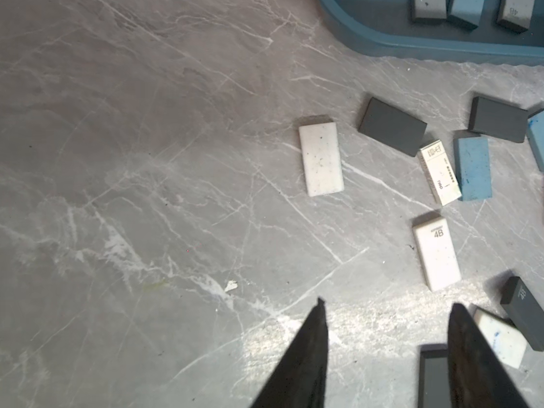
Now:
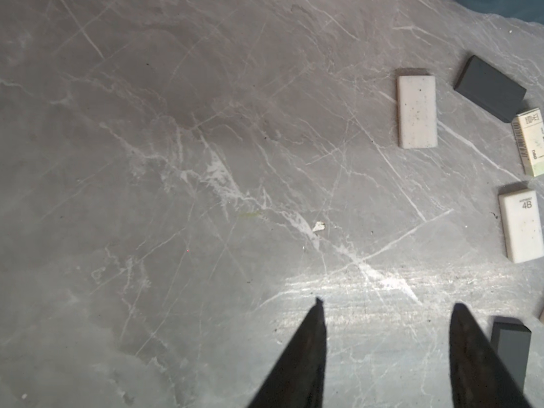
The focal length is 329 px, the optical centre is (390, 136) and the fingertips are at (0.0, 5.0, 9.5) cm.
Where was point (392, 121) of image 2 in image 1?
[298, 170]
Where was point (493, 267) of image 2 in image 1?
[415, 298]
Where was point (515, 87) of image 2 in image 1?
[415, 122]
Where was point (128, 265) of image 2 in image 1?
[22, 359]
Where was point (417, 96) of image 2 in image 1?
[319, 144]
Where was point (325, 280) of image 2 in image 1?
[243, 339]
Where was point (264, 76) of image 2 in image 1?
[160, 143]
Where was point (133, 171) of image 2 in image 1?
[21, 259]
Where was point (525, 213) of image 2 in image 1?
[438, 241]
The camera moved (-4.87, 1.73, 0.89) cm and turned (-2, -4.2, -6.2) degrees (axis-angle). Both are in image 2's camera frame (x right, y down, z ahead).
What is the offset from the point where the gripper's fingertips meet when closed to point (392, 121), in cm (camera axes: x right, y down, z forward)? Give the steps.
Match in image 1: (298, 170)
Lens distortion: small
Without the rotation = (298, 170) rotated by (2, 4.2, 6.2) degrees = (321, 149)
Disparity in x = 321 - 392 = -71 px
Pixels from centre = 321 - 390 = -69 px
Depth = (focal length · move right - pixels from centre · move ahead) / disparity = (329 · (-4.87) - (-69) · 0.89) / (-71) = (-1602.23 - (-61.41)) / (-71) = -1540.82 / (-71) = 21.7 cm
Right of the camera = (x - centre x) · depth / focal length = (392 - 390) · 21.7 / 329 = 0.1 cm
Down from the camera = (y - centre y) · depth / focal length = (121 - 136) · 21.7 / 329 = -1.0 cm
From the fingertips = (right, down, depth) - fingertips = (0.1, -1.0, 21.7) - (0.0, 5.0, 9.5) = (0.1, -6.0, 12.2) cm
Between the fingers? no
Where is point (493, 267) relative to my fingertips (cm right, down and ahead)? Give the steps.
Match in image 1: (415, 298)
Lens distortion: small
Without the rotation = (415, 298) rotated by (2, 4.2, 6.2) degrees = (422, 288)
Disparity in x = 422 - 493 = -71 px
Pixels from centre = 422 - 390 = 32 px
Depth = (focal length · move right - pixels from centre · move ahead) / disparity = (329 · (-4.87) - 32 · 0.89) / (-71) = (-1602.23 - 28.48) / (-71) = -1630.71 / (-71) = 23.0 cm
Right of the camera ≈ 7.2 cm
Down from the camera ≈ 8.6 cm
From the fingertips = (right, down, depth) - fingertips = (7.2, 8.6, 23.0) - (0.0, 5.0, 9.5) = (7.2, 3.6, 13.5) cm
Between the fingers? no
